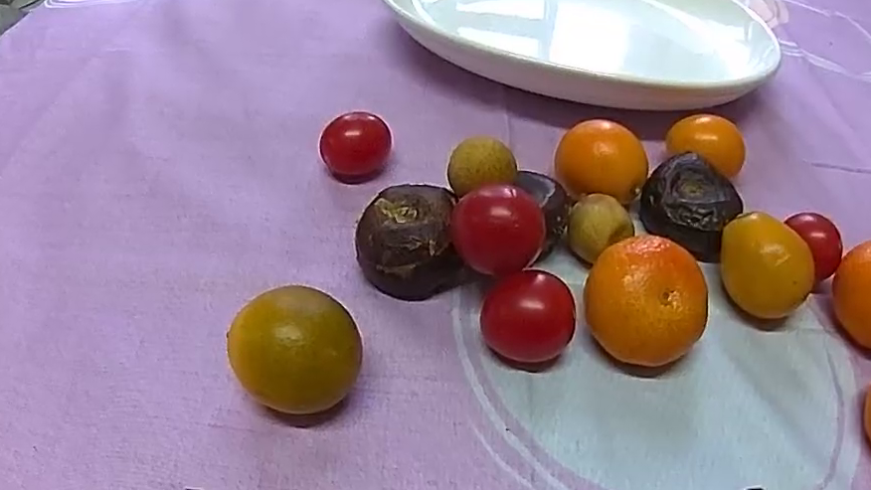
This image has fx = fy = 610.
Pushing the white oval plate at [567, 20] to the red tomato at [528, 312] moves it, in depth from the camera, closer
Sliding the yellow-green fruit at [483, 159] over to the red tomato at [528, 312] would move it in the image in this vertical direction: down.
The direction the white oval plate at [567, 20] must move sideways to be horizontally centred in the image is left.
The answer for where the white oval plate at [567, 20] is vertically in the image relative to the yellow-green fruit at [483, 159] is up.
